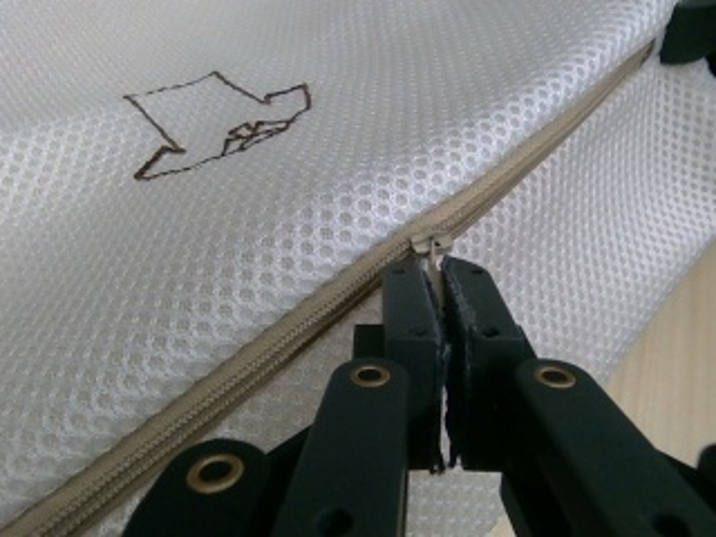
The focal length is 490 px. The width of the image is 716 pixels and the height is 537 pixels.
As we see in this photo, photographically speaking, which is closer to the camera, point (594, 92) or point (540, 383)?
point (540, 383)

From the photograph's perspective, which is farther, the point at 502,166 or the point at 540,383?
the point at 502,166

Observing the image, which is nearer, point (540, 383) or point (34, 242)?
point (540, 383)

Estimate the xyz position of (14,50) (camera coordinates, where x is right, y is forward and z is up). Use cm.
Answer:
(-13.0, 19.2, 8.3)

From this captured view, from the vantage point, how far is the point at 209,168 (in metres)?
0.139

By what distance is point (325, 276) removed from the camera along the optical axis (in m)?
0.097

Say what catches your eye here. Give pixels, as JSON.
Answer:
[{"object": "mesh bag", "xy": [251, 202]}]

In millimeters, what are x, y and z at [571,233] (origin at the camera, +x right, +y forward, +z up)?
(61, 134, 10)

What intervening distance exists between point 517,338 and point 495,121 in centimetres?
6.2

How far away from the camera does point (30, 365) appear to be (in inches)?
3.86

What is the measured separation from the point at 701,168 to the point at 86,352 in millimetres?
197

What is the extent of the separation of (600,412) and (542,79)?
0.095m

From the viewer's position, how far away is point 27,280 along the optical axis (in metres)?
0.118

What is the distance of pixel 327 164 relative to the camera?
117 mm

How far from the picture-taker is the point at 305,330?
0.099 meters

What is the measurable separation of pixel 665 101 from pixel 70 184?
198mm

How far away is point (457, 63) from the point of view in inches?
5.91

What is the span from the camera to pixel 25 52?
19.3cm
